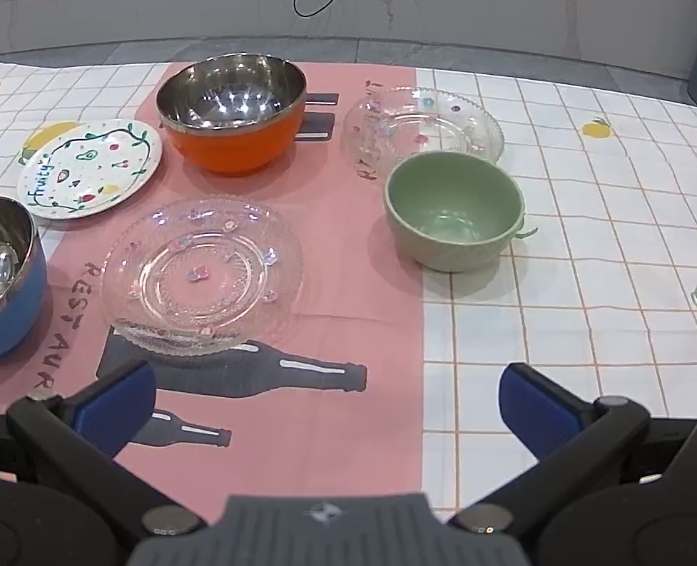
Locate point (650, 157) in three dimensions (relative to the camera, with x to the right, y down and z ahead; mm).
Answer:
(315, -124, 480)

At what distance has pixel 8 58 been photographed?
1488 mm

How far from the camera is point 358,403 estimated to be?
0.316 meters

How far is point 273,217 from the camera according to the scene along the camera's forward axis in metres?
0.415

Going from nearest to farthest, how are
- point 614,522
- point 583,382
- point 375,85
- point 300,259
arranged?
1. point 614,522
2. point 583,382
3. point 300,259
4. point 375,85

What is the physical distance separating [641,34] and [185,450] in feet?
5.479

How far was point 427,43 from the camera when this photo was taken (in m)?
1.460

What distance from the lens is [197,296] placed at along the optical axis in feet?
1.196

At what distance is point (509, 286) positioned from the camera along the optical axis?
1.229ft

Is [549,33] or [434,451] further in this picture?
[549,33]

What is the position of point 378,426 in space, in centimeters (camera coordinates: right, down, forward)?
(1.8, 8.5, 30.7)

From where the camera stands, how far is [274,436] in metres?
0.302

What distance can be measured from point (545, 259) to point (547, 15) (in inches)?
50.96

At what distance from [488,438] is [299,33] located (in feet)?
4.704

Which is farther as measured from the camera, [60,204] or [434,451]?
[60,204]

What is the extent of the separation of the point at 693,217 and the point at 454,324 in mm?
276

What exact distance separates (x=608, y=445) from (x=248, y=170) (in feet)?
1.369

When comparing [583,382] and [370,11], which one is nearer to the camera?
[583,382]

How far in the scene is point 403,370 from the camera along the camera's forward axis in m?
0.332

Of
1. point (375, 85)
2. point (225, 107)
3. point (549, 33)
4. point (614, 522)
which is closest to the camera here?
point (614, 522)

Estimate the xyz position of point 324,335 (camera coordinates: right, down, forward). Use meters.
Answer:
(-0.016, 0.034, 0.347)

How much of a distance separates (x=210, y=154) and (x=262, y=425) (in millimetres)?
218

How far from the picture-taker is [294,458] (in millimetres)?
292
